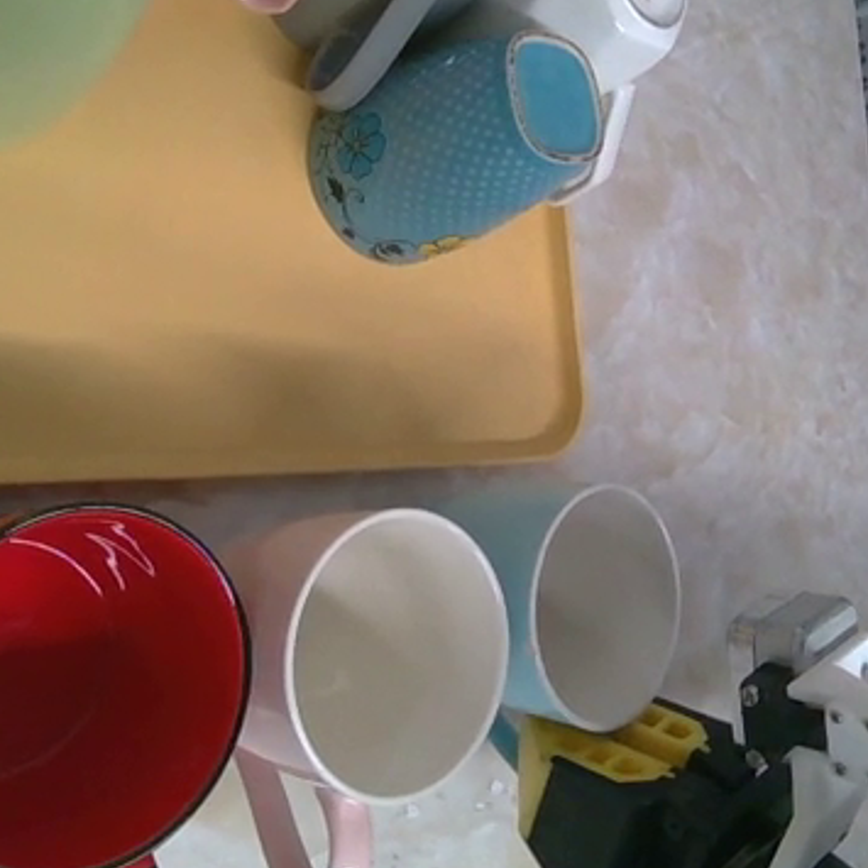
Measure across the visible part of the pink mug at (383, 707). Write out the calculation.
Actual size ≈ 7.7 cm
Endpoints: (244, 718), (500, 699)
Size in pixels = √((500 − 244)² + (718 − 699)²) = 257 px
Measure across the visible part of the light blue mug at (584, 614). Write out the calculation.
Actual size ≈ 8.8 cm
Endpoints: (535, 482), (624, 723)
Size in pixels = √((624 − 535)² + (723 − 482)²) = 257 px
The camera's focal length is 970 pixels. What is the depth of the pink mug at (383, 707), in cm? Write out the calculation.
Depth = focal length × actual size / size in pixels = 970 × 7.7 / 257 = 29.1 cm
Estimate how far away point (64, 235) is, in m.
0.329
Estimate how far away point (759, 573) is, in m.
0.577
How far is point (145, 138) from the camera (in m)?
0.354
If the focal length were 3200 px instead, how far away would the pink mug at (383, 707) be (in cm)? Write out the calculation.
Depth = focal length × actual size / size in pixels = 3200 × 7.7 / 257 = 95.9 cm
